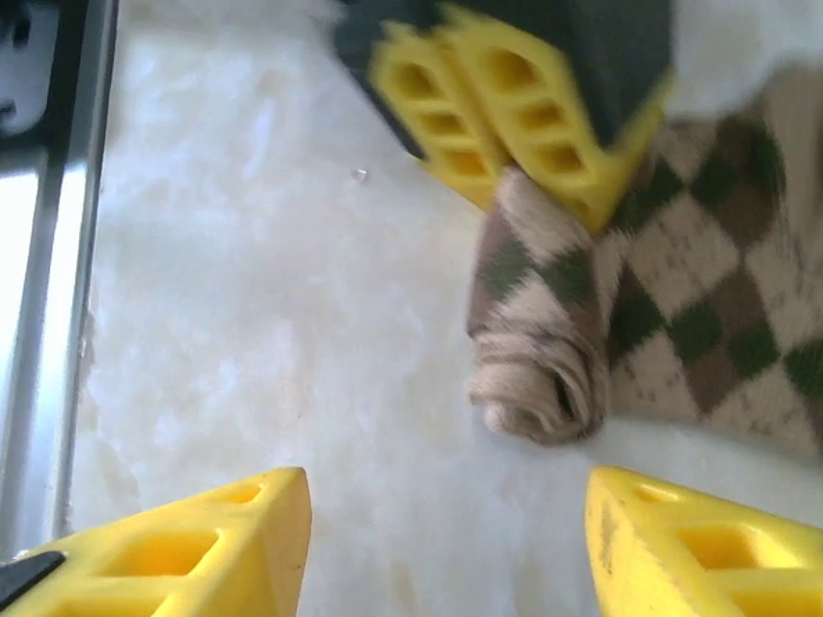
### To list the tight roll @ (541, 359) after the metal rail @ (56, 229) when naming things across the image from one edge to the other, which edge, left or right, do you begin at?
Left

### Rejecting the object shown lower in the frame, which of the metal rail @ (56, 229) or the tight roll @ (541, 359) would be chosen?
The metal rail

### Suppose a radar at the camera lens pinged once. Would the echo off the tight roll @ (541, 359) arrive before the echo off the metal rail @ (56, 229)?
Yes

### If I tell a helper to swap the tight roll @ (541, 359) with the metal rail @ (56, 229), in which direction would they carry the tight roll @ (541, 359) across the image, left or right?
Left

